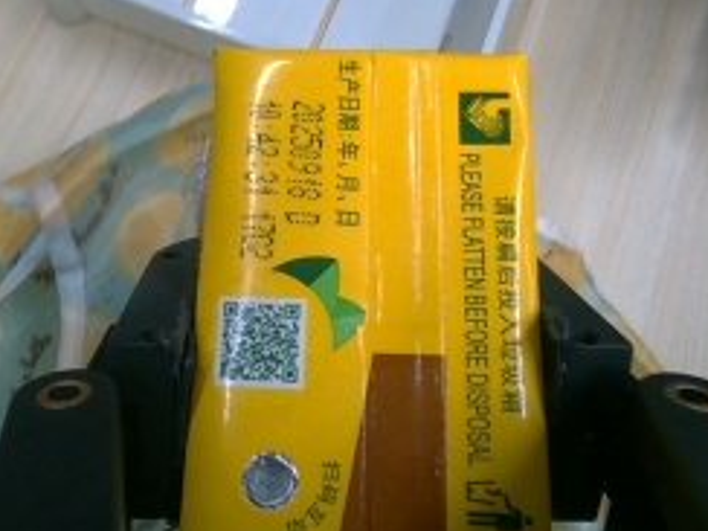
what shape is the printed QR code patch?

It's square.

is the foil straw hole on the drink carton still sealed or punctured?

It looks still sealed, with the foil in place.

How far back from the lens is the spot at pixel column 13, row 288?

roughly 0.194 m

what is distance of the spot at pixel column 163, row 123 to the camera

roughly 0.187 m

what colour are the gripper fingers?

black

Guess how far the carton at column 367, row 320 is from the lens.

roughly 0.078 m

